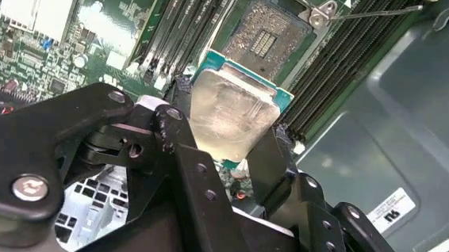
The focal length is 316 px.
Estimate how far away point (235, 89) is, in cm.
13.8
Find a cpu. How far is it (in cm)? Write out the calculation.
Position in the image: (232, 106)
Endpoints: (191, 91), (264, 132)
Size in the image = √((264 - 191)² + (132 - 91)²) = 84 px
Actual size ≈ 4.0 cm
Distance from the camera = focal length × actual size / size in the image = 316 × 4.0 / 84 = 15.0 cm
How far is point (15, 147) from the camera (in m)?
0.067
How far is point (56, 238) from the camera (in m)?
0.064
